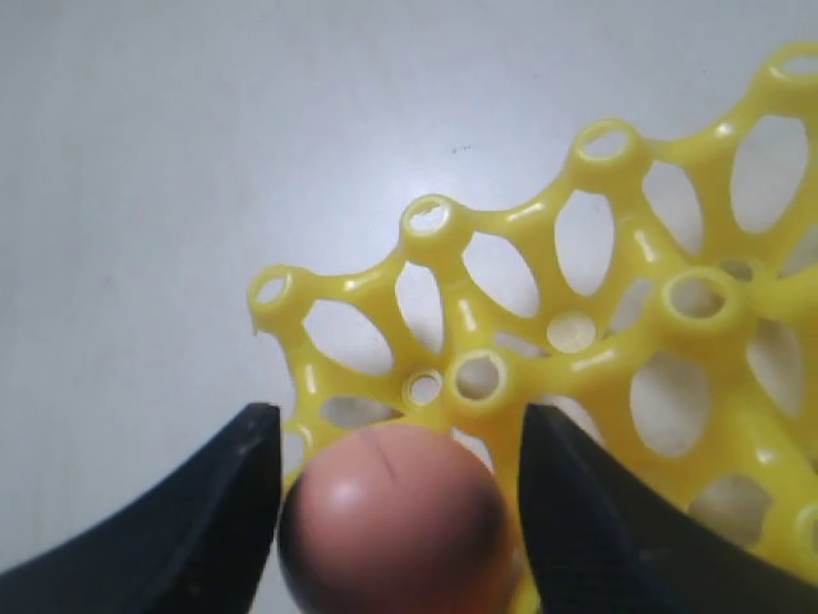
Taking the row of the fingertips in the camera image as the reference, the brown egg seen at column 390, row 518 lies below it.
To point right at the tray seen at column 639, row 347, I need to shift 5.3 cm to the right and 0.8 cm up.
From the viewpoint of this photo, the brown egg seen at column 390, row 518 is 9.9 cm away.
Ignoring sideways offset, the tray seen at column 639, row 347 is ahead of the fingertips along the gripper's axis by 2.6 cm.
